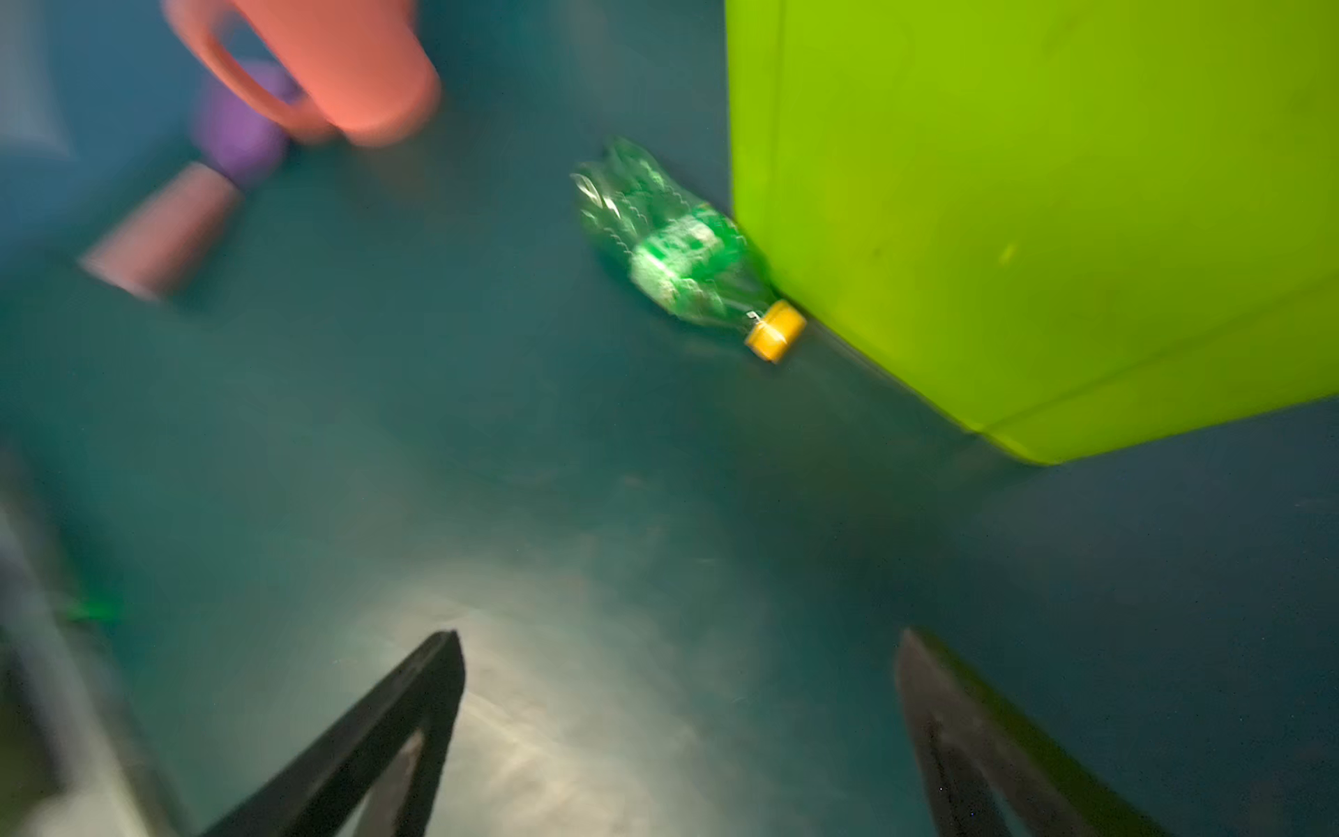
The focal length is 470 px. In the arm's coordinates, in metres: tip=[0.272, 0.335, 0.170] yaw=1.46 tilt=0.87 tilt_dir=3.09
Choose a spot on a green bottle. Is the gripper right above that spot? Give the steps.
Green bottle: pixel (681, 248)
Where the gripper would land: (688, 618)
Gap right in the image ~ 0.001 m
Gap up in the image ~ 0.177 m
Image right, in the arm's axes = (cos(yaw), sin(yaw)) = (cos(1.46), sin(1.46)) = (0.111, 0.994)
Image up, in the arm's axes = (-sin(yaw), cos(yaw)) = (-0.994, 0.111)
Move = gap right * image right + gap up * image up = 0.001 * (0.111, 0.994) + 0.177 * (-0.994, 0.111) = (-0.176, 0.021) m
New position = tip + move = (0.272, 0.335) + (-0.176, 0.021) = (0.096, 0.356) m
Length of the move = sqrt((-0.176)**2 + 0.021**2) = 0.177 m
Lined up (within 0.02 m)? 0.177 >= 0.02, so no
